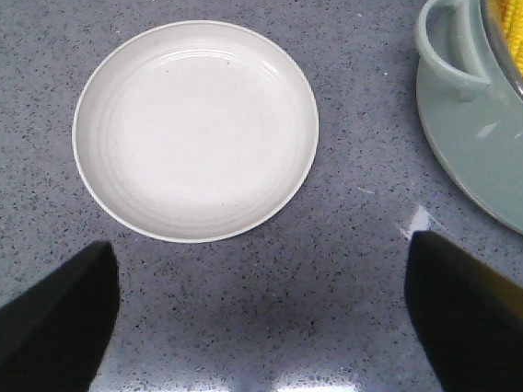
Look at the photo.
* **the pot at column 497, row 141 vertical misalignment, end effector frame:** down: 2.9 cm
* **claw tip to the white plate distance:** 27.8 cm
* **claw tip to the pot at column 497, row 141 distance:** 23.0 cm
